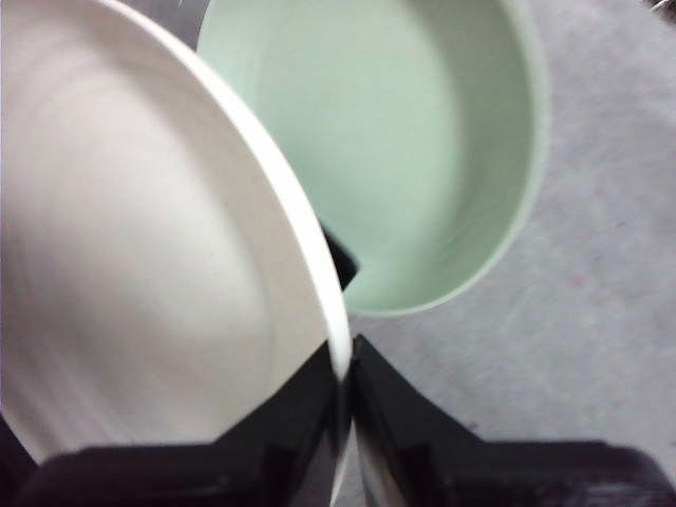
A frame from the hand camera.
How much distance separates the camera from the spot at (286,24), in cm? The depth is 25.4 centimeters.
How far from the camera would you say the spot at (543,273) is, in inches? Somewhere near 16.0 inches.
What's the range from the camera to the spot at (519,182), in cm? Maybe 20.8 centimeters.
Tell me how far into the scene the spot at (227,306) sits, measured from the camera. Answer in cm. Close to 15.1 centimeters.
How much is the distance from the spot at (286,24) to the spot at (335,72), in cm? About 3.5 centimeters apart.
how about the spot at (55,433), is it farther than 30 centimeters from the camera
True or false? False.
